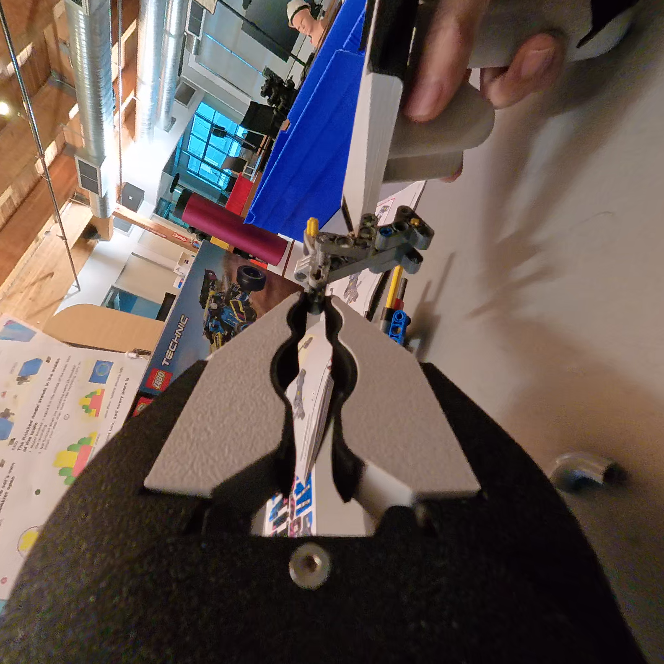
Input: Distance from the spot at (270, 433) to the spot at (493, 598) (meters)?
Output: 0.05
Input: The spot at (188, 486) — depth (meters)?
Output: 0.06
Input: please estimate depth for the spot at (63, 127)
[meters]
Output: 4.11
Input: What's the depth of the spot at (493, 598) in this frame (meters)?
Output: 0.05
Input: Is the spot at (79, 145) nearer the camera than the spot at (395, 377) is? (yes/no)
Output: No
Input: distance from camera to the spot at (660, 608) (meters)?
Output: 0.09
